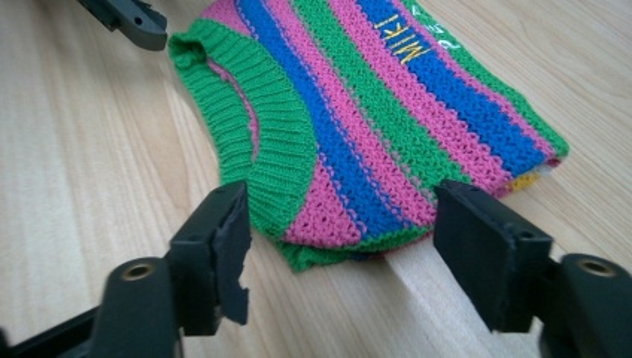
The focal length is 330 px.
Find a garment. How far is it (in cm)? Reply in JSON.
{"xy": [356, 111], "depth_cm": 14.1}
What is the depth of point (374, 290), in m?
0.118
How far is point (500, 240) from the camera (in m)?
0.068
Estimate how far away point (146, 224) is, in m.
0.126
